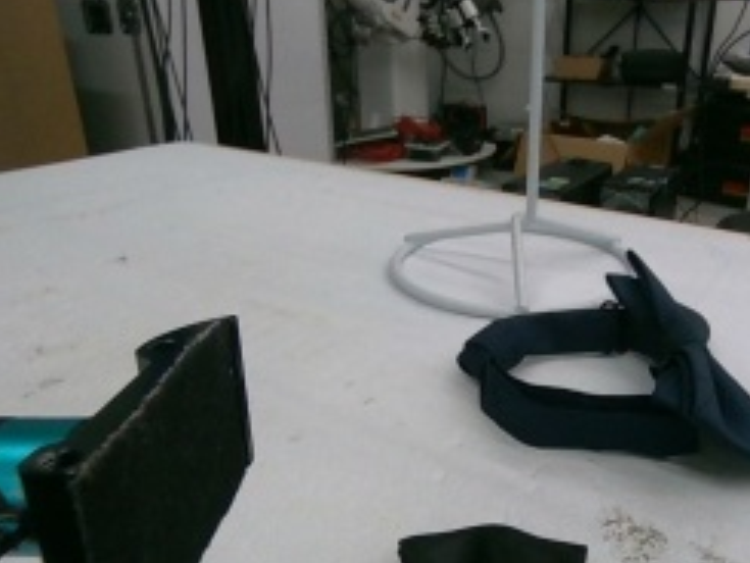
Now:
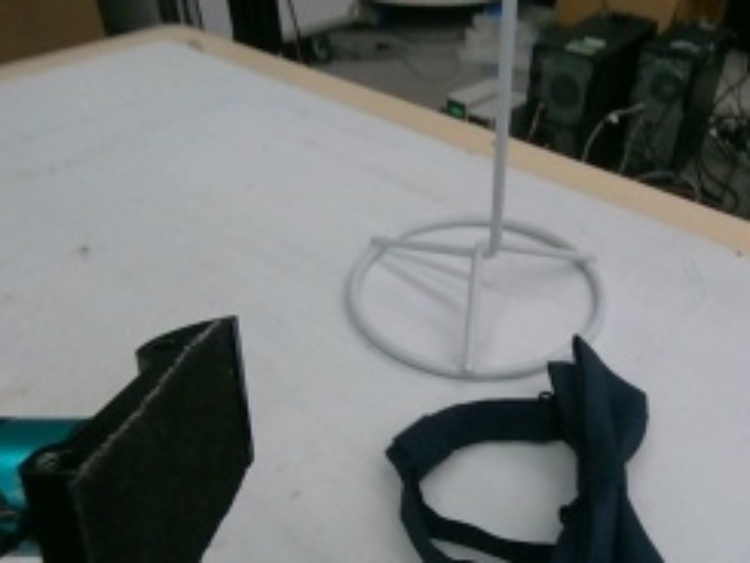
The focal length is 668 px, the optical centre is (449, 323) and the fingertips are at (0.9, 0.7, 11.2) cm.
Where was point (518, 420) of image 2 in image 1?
[584, 330]
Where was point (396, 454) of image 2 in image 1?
[471, 352]
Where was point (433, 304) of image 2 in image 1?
[476, 278]
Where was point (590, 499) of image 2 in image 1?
[682, 350]
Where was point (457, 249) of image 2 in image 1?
[496, 226]
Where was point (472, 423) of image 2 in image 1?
[541, 332]
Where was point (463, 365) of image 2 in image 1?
[518, 303]
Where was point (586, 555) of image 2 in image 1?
[692, 384]
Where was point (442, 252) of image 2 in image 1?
[481, 232]
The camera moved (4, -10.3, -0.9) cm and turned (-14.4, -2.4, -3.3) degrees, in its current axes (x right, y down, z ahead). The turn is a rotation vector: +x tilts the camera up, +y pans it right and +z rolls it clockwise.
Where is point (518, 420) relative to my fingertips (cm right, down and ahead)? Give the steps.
In image 1: (584, 330)
Lens distortion: small
Corrected for the turn = (584, 330) rotated by (14.4, 2.4, 3.3) degrees = (622, 167)
Shift in y = 167 - 420 = -253 px
Pixels from centre = 167 - 323 = -156 px
Depth = (focal length × move down - pixels from centre × move ahead) / shift = (668 × (-10.3) - (-156) × (-0.9)) / (-253) = (-6880.4 - 140.4) / (-253) = -7020.8 / (-253) = 27.8 cm
Right of the camera = (x - centre x) × depth / focal length = (518 - 449) × 27.8 / 668 = 2.9 cm
Down from the camera = (y - centre y) × depth / focal length = (420 - 323) × 27.8 / 668 = 4.0 cm
Offset = (right, down, depth) - fingertips = (2.9, 4.0, 27.8) - (0.9, 0.7, 11.2) = (2.0, 3.3, 16.6) cm
Between the fingers? no
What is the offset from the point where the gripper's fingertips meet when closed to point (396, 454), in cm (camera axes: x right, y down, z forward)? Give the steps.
In image 1: (471, 352)
Lens distortion: small
Corrected for the turn = (471, 352) rotated by (14.4, 2.4, 3.3) degrees = (503, 184)
Shift in y = 184 - 454 = -270 px
Pixels from centre = 184 - 323 = -139 px
Depth = (focal length × move down - pixels from centre × move ahead) / shift = (668 × (-10.3) - (-139) × (-0.9)) / (-270) = (-6880.4 - 125.1) / (-270) = -7005.5 / (-270) = 25.9 cm
Right of the camera = (x - centre x) × depth / focal length = (396 - 449) × 25.9 / 668 = -2.1 cm
Down from the camera = (y - centre y) × depth / focal length = (454 - 323) × 25.9 / 668 = 5.1 cm
Offset = (right, down, depth) - fingertips = (-2.1, 5.1, 25.9) - (0.9, 0.7, 11.2) = (-3.0, 4.4, 14.7) cm
Between the fingers? no
